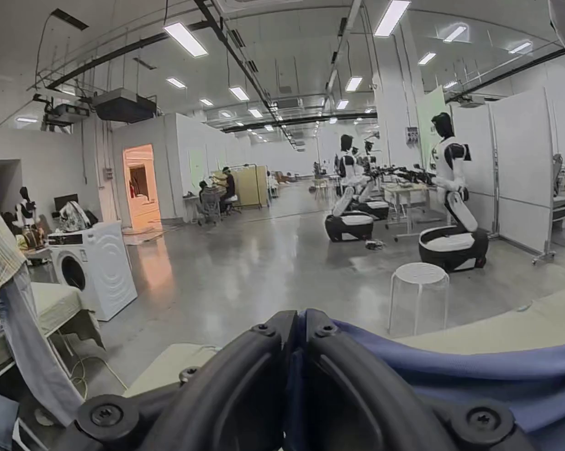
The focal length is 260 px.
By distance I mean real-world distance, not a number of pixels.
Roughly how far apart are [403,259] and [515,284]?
4.302 feet

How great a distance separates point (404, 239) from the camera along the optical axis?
3.48 metres

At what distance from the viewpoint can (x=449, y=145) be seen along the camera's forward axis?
78.40 inches

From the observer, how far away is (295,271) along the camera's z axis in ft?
9.97

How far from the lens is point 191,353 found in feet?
3.11

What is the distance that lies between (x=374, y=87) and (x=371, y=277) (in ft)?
16.82

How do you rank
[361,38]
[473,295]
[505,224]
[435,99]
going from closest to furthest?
[473,295] < [505,224] < [435,99] < [361,38]

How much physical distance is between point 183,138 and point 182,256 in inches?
166.63

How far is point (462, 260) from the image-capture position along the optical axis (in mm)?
2089

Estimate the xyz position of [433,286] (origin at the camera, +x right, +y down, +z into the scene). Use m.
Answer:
(0.852, 0.365, 1.299)

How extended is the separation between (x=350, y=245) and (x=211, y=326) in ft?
7.76

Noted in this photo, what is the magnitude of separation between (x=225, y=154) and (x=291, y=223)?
3.85 m

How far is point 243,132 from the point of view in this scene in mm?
7969

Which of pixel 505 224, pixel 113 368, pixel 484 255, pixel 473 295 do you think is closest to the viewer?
pixel 113 368

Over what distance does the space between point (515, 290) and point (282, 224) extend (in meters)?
4.58

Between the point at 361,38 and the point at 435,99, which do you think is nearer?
the point at 435,99

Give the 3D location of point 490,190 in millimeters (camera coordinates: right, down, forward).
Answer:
(2815, -421, 2751)

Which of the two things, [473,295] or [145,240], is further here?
[145,240]

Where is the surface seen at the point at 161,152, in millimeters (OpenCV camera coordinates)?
(-3423, -1998, 6630)

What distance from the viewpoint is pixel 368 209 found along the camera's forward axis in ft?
15.20

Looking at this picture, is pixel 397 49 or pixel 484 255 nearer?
pixel 484 255

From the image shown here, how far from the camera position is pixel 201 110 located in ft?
26.37

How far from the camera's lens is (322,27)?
18.102 ft
